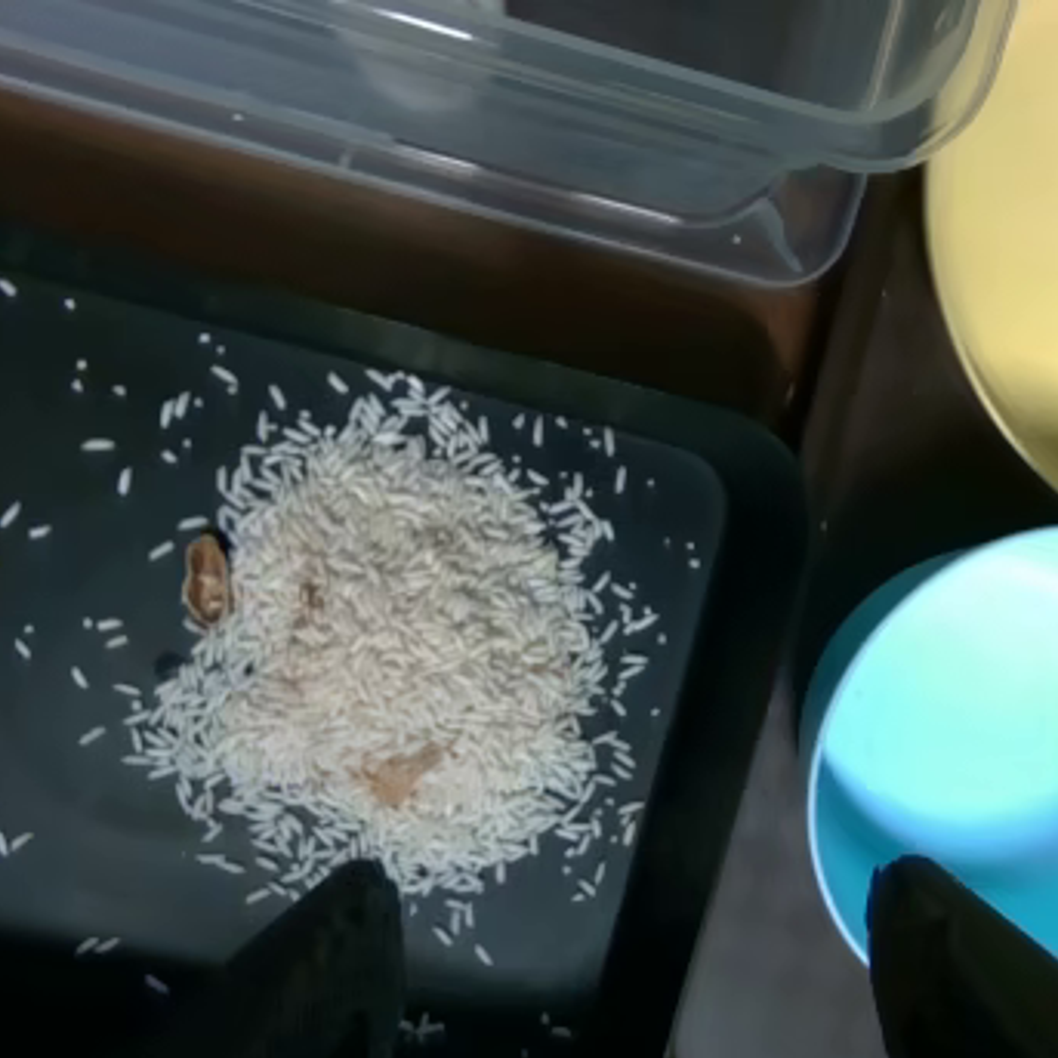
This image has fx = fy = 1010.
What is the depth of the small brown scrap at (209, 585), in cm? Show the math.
Actual span ≈ 2.2 cm
Endpoints: (209, 535), (209, 624)
Apparent span = 624 - 535 = 89 px
Depth = focal length * actual span / apparent span = 1010 * 2.2 / 89 = 25.0 cm
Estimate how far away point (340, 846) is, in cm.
25.3
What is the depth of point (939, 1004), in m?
0.077
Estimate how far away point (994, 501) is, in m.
0.266
